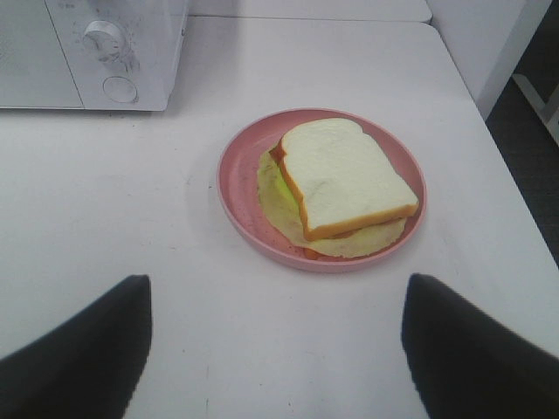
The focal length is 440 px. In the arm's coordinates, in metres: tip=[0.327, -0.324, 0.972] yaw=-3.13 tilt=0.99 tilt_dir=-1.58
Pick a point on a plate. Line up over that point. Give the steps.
Plate: at (240, 188)
Going straight down, the gripper lands: below the image
Gap right in the image: about -0.022 m
Gap up in the image: about 0.224 m
Image right, in the arm's axes = (cos(yaw), sin(yaw)) = (cos(-3.13), sin(-3.13)) = (-1.000, -0.012)
Image up, in the arm's axes = (-sin(yaw), cos(yaw)) = (0.012, -1.000)
Move = gap right * image right + gap up * image up = -0.022 * (-1.000, -0.012) + 0.224 * (0.012, -1.000) = (0.025, -0.224) m
Goal = tip + move = (0.327, -0.324) + (0.025, -0.224) = (0.352, -0.548) m
Distance to move = sqrt(0.025^2 + (-0.224)^2) = 0.225 m
Lined up to begin with (within 0.02 m)? 0.225 >= 0.02, so no
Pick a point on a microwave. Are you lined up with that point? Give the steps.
Microwave: at (95, 52)
Going straight down, the gripper lands: below the image
Gap right in the image: about -0.165 m
Gap up in the image: about 0.318 m
Image right, in the arm's axes = (cos(yaw), sin(yaw)) = (cos(-3.13), sin(-3.13)) = (-1.000, -0.012)
Image up, in the arm's axes = (-sin(yaw), cos(yaw)) = (0.012, -1.000)
Move = gap right * image right + gap up * image up = -0.165 * (-1.000, -0.012) + 0.318 * (0.012, -1.000) = (0.169, -0.316) m
Goal = tip + move = (0.327, -0.324) + (0.169, -0.316) = (0.496, -0.640) m
Distance to move = sqrt(0.169^2 + (-0.316)^2) = 0.358 m
Lined up (within 0.02 m)? 0.358 >= 0.02, so no
